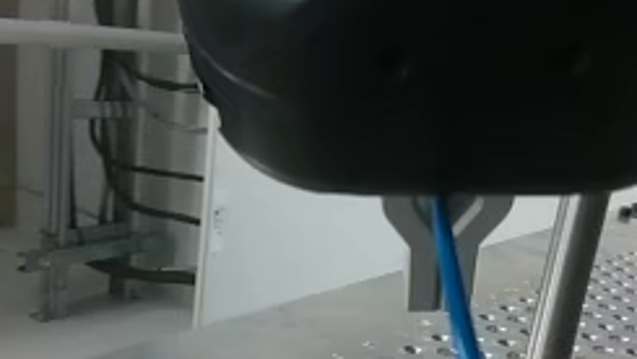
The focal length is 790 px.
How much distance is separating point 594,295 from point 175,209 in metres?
1.700

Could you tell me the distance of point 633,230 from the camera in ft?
1.857

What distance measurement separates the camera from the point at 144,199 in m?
2.058

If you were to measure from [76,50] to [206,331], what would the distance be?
5.601 ft

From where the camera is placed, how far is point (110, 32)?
1766 millimetres

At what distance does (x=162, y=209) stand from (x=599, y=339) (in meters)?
1.787

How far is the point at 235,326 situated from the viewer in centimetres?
29.4

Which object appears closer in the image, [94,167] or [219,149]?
[219,149]

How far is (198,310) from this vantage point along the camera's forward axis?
67.21 inches

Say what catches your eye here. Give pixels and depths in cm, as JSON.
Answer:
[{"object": "upright metal post", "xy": [552, 336], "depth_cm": 19.7}]

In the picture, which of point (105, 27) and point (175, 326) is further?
point (175, 326)

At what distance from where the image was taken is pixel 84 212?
204.7 centimetres

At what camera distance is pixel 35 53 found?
2.432m

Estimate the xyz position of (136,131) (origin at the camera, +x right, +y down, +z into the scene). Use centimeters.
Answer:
(-44.3, -11.5, 200.0)

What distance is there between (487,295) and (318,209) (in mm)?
1098

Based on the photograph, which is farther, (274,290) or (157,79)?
(157,79)

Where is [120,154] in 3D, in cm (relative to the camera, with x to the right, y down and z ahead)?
(-48.0, -5.7, 199.0)

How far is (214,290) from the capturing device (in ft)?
5.461
